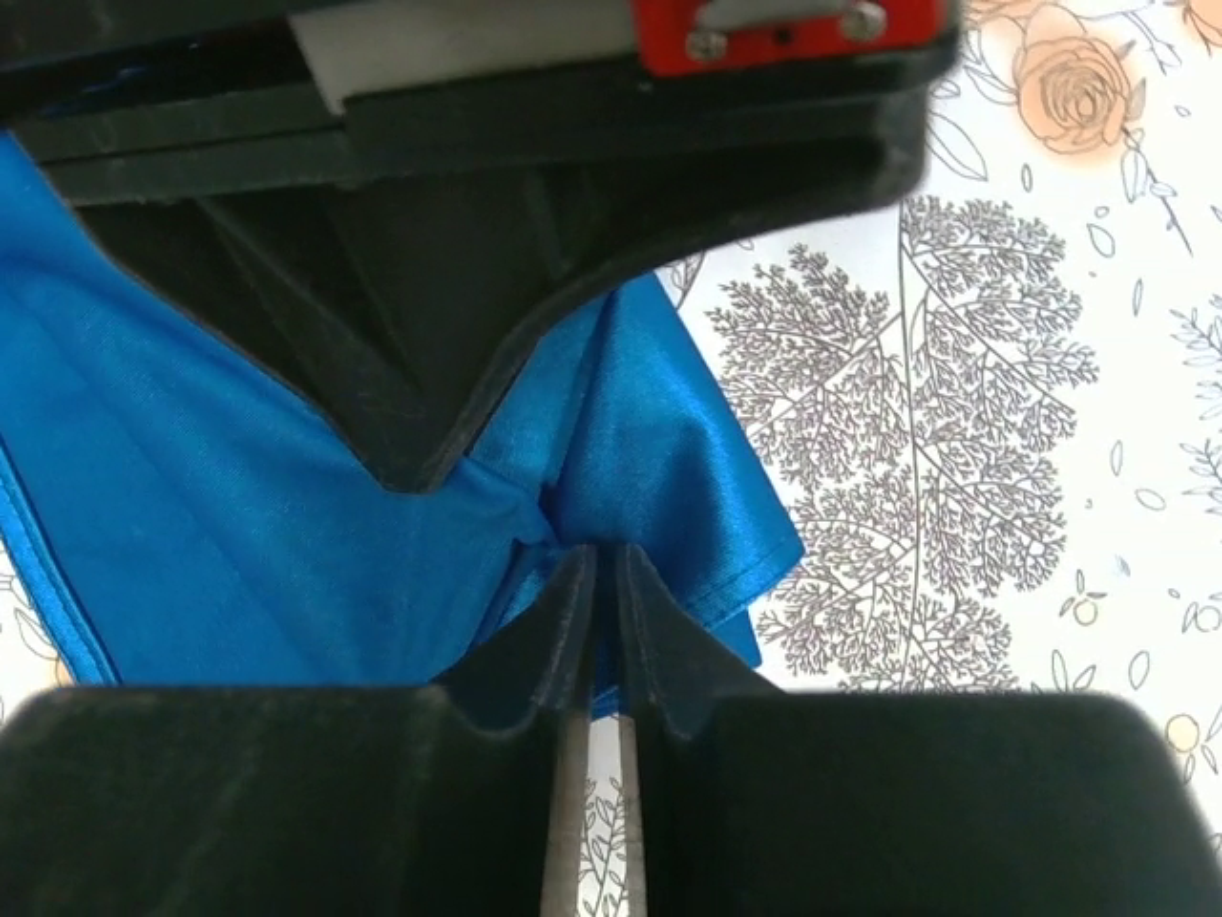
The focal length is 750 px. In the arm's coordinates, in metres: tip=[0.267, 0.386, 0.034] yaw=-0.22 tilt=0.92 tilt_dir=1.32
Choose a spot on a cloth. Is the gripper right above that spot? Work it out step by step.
Cloth: at (201, 539)
Going straight down, the gripper lands at: (604, 563)
Gap right in the image: about -0.088 m
Gap up in the image: about 0.004 m
Image right, in the arm's axes = (cos(yaw), sin(yaw)) = (cos(-0.22), sin(-0.22)) = (0.976, -0.218)
Image up, in the arm's axes = (-sin(yaw), cos(yaw)) = (0.218, 0.976)
Move = gap right * image right + gap up * image up = -0.088 * (0.976, -0.218) + 0.004 * (0.218, 0.976) = (-0.085, 0.023) m
New position = tip + move = (0.267, 0.386) + (-0.085, 0.023) = (0.182, 0.409) m
Distance to move = sqrt((-0.085)^2 + 0.023^2) = 0.088 m
Lined up (within 0.02 m)? 0.088 >= 0.02, so no
